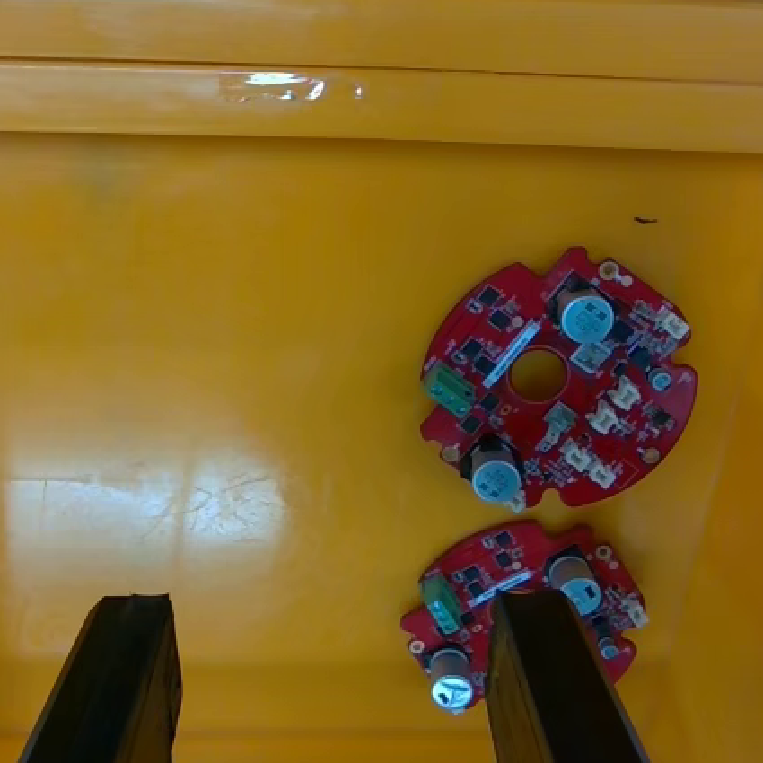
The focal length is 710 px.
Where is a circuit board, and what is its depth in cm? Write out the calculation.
Location: (623, 401)
Opposite edges: (468, 478), (650, 287)
Size in pixels = √((650 − 468)² + (478 − 287)²) = 264 px
Real size ≈ 8.8 cm
Depth = focal length × real size ÷ size in pixels = 710 × 8.8 ÷ 264 = 23.7 cm
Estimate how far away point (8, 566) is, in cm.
27.6
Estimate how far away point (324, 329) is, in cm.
24.3
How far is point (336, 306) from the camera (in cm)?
24.0
